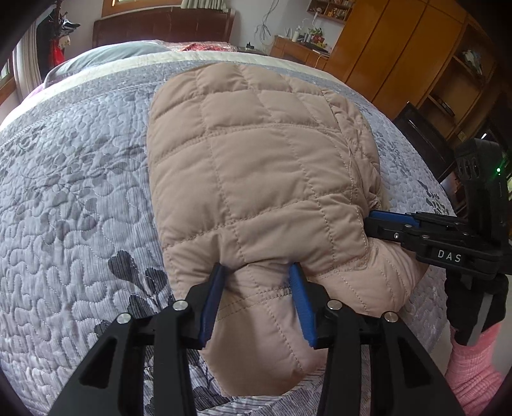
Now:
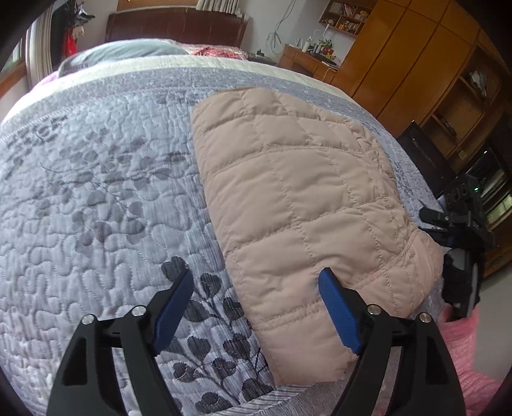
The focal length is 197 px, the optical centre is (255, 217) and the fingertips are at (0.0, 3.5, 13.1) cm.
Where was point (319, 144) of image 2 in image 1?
[277, 120]
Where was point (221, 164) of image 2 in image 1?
[162, 153]
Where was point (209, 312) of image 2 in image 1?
[154, 310]
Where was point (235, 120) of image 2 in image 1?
[182, 104]
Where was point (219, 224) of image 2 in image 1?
[157, 218]
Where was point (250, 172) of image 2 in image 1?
[186, 161]
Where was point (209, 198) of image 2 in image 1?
[151, 190]
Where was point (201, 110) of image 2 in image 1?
[155, 99]
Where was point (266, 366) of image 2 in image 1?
[213, 375]
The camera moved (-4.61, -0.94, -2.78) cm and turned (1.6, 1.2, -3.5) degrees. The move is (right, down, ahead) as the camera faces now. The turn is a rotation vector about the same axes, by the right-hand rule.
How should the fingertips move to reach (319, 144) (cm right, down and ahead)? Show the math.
In image 1: (277, 120)
Lens distortion: too large to triangulate
Estimated depth: about 17.4 cm
Right of the camera: about 6.2 cm
Down from the camera: about -7.1 cm
From the fingertips = (right, down, depth) - fingertips = (6.2, -7.1, 17.4) - (0.0, 3.5, 13.1) = (6.2, -10.6, 4.3) cm
Between the fingers? no
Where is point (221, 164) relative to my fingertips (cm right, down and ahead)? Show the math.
In image 1: (162, 153)
Lens distortion: too large to triangulate
Estimated depth: about 16.8 cm
Right of the camera: about -3.0 cm
Down from the camera: about -4.8 cm
From the fingertips = (right, down, depth) - fingertips = (-3.0, -4.8, 16.8) - (0.0, 3.5, 13.1) = (-3.0, -8.3, 3.7) cm
Between the fingers? no
